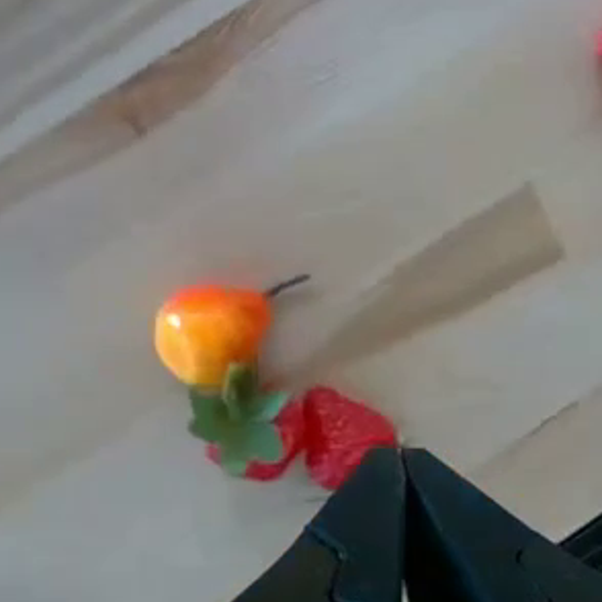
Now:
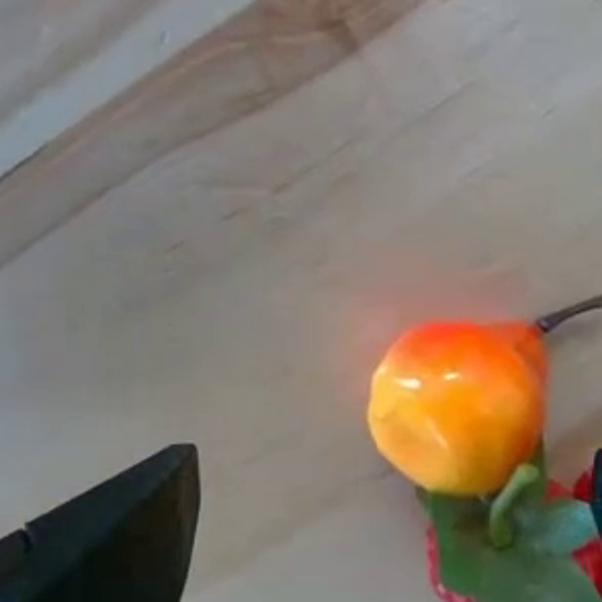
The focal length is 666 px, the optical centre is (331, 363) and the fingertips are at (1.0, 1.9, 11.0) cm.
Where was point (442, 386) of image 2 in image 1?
[190, 320]
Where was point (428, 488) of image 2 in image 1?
[189, 383]
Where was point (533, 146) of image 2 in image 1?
[255, 186]
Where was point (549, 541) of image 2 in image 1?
[261, 416]
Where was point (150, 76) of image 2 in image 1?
[26, 147]
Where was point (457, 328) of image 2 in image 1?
[206, 290]
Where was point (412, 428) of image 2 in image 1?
[175, 345]
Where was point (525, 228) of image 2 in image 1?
[253, 234]
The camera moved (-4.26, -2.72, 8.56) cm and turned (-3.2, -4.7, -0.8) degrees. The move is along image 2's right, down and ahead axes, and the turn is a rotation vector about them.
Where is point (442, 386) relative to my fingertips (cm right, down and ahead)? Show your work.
Match in image 1: (190, 320)
Lens distortion: small
With the camera's turn undone = (190, 320) rotated by (3.2, 4.7, 0.8) degrees = (247, 282)
Shift in x = 247 - 442 = -195 px
Pixels from centre = 247 - 331 = -84 px
Depth = (focal length * move right - pixels from centre * move ahead) / shift = (666 * (-4.26) - (-84) * 8.56) / (-195) = (-2837.16 - (-719.04)) / (-195) = -2118.12 / (-195) = 10.9 cm
Right of the camera = (x - centre x) * depth / focal length = (442 - 331) * 10.9 / 666 = 1.8 cm
Down from the camera = (y - centre y) * depth / focal length = (386 - 363) * 10.9 / 666 = 0.4 cm
From the fingertips = (right, down, depth) - fingertips = (1.8, 0.4, 10.9) - (1.0, 1.9, 11.0) = (0.8, -1.5, -0.1) cm
Between the fingers? maybe
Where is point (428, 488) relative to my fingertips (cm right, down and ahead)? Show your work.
Match in image 1: (189, 383)
Lens distortion: small
With the camera's turn undone = (189, 383) rotated by (3.2, 4.7, 0.8) degrees = (245, 344)
Shift in x = 245 - 428 = -183 px
Pixels from centre = 245 - 331 = -86 px
Depth = (focal length * move right - pixels from centre * move ahead) / shift = (666 * (-4.26) - (-86) * 8.56) / (-183) = (-2837.16 - (-736.16)) / (-183) = -2101 / (-183) = 11.5 cm
Right of the camera = (x - centre x) * depth / focal length = (428 - 331) * 11.5 / 666 = 1.7 cm
Down from the camera = (y - centre y) * depth / focal length = (488 - 363) * 11.5 / 666 = 2.2 cm
From the fingertips = (right, down, depth) - fingertips = (1.7, 2.2, 11.5) - (1.0, 1.9, 11.0) = (0.7, 0.3, 0.5) cm
Between the fingers? yes
